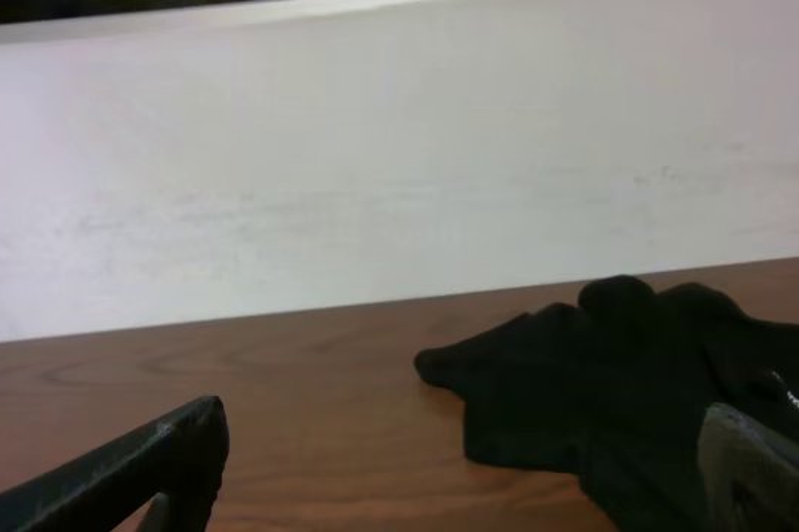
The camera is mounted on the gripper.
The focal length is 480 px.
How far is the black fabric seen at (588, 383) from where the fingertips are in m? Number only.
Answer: 0.338
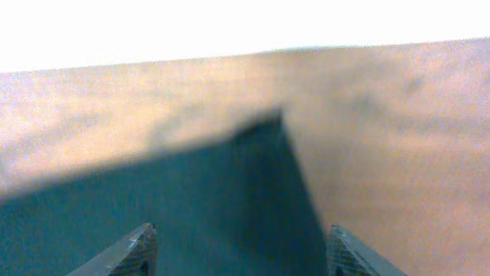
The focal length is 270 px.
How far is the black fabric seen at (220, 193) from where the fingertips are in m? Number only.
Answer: 0.098
